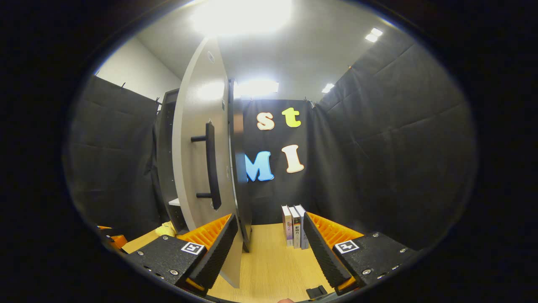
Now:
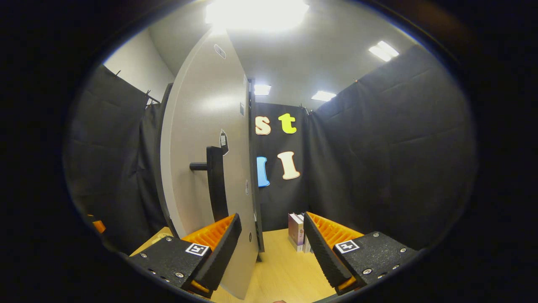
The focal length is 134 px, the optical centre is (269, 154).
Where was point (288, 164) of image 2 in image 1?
[292, 158]
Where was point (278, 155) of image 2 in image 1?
[282, 149]
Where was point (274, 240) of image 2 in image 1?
[269, 233]
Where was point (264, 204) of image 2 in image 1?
[268, 198]
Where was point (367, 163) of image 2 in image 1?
[370, 153]
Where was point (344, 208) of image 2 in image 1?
[349, 203]
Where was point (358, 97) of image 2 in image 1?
[354, 83]
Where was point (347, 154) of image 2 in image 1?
[350, 144]
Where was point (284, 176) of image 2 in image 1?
[288, 170]
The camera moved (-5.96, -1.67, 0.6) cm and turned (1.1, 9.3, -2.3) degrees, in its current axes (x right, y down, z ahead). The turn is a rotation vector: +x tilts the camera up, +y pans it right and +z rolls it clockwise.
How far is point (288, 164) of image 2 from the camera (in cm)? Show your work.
Same point in image 1: (292, 158)
Lens distortion: small
With the camera's turn undone = (292, 158) rotated by (-1.1, -9.3, 2.3) degrees = (270, 161)
Shift in x = 270 − 288 = -18 px
Pixels from centre = 270 − 269 = 1 px
Depth = (focal length × move right − pixels from centre × move ahead) / shift = (134 × (-5.96) − 1 × 0.6) / (-18) = (-798.64 − 0.6) / (-18) = -799.24 / (-18) = 44.4 cm
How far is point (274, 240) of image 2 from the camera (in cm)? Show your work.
Same point in image 1: (269, 233)
Lens distortion: too large to triangulate
Estimated depth ≈ 27.2 cm
